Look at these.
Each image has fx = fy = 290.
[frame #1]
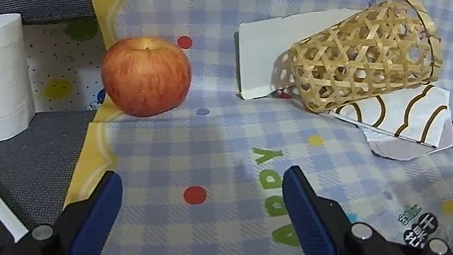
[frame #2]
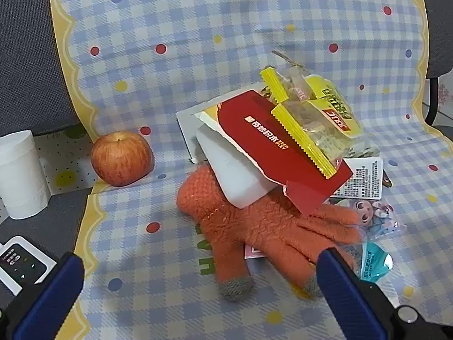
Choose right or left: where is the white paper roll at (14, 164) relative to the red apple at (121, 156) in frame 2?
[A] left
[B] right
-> [A] left
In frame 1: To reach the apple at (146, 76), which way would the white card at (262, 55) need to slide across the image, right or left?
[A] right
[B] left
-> [B] left
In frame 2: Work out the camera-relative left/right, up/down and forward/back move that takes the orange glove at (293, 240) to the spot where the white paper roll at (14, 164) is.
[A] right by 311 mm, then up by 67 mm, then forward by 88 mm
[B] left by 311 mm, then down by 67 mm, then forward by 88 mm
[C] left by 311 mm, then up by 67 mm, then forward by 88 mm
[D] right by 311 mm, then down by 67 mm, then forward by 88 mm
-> [C] left by 311 mm, then up by 67 mm, then forward by 88 mm
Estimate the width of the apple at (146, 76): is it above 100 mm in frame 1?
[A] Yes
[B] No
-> [B] No
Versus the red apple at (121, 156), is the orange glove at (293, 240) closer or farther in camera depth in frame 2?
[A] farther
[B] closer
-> [B] closer
